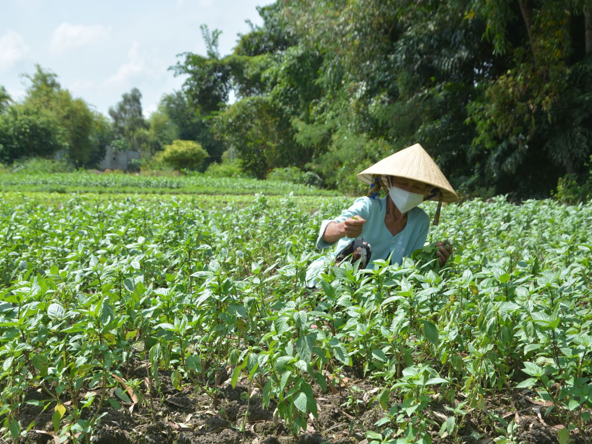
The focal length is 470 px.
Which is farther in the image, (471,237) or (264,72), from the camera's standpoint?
(264,72)

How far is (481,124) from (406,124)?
256 centimetres

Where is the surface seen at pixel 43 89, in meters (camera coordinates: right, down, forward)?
(-23.31, -12.23, 42.87)

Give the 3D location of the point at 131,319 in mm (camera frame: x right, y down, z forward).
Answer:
(-671, 397, 1899)

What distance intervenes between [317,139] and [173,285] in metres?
18.9

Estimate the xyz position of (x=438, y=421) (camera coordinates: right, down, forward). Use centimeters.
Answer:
(57, 79, 187)

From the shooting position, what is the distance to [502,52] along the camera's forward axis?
886 cm

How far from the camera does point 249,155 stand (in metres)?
28.6

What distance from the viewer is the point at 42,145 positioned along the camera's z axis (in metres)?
33.0

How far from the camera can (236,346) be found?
221 centimetres

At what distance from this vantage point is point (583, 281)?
217cm

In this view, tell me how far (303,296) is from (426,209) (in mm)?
4177

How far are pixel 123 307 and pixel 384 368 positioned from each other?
116 centimetres

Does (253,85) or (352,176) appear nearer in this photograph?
(352,176)

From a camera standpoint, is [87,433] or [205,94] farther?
[205,94]

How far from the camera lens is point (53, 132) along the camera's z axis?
1344 inches

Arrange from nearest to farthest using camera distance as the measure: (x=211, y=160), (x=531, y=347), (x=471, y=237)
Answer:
(x=531, y=347) < (x=471, y=237) < (x=211, y=160)

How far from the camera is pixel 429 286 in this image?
6.26 ft

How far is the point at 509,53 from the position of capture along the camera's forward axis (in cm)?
993

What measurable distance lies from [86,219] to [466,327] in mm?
3379

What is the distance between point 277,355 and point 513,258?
246 cm

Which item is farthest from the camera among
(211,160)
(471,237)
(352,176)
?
(211,160)

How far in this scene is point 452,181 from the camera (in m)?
11.7
